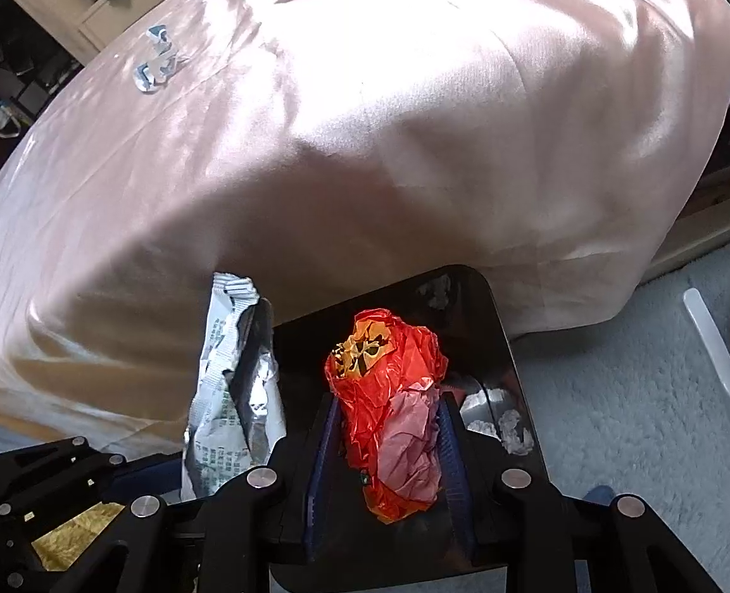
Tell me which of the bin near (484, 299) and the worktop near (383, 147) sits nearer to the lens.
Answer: The worktop is in front.
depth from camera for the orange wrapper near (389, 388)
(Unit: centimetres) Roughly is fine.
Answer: The orange wrapper near (389, 388) sits about 10 cm away.
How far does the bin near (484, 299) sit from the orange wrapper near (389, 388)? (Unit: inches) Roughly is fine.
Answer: I get 6 in.
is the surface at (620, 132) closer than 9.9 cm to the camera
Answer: no
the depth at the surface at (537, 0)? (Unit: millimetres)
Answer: It's about 112 mm away.
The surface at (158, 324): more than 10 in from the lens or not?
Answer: no
